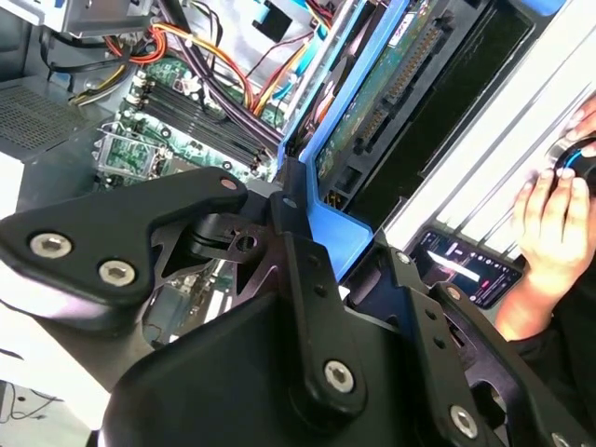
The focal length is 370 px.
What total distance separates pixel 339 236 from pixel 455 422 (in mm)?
72

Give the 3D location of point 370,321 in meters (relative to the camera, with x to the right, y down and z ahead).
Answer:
(0.018, 0.025, 0.092)

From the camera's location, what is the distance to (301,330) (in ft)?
0.228

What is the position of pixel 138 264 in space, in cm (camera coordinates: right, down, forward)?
(-3.0, 0.8, 7.0)

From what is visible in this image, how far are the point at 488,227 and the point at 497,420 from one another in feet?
1.407

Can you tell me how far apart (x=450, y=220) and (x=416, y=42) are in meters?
0.386

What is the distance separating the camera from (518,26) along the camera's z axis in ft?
0.368

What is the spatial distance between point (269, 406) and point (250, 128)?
0.977 feet

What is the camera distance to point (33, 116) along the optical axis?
1.067 feet

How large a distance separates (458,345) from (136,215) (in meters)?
0.095

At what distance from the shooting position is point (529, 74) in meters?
0.380

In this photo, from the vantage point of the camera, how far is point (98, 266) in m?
0.066

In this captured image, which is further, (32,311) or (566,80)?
(566,80)

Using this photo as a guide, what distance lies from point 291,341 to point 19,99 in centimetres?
39.2

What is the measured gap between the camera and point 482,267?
48.8 centimetres

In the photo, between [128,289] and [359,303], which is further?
[359,303]

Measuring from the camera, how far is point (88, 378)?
61 mm

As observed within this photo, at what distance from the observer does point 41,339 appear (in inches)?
2.50

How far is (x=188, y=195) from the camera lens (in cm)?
9.6

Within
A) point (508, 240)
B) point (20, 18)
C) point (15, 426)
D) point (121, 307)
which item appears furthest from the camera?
point (15, 426)

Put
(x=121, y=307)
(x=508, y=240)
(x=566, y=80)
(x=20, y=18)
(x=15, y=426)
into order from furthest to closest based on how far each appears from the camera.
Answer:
(x=15, y=426), (x=508, y=240), (x=566, y=80), (x=20, y=18), (x=121, y=307)

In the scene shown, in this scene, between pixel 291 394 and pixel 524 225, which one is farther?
pixel 524 225

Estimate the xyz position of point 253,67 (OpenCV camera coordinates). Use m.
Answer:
(-0.045, -0.161, 0.385)
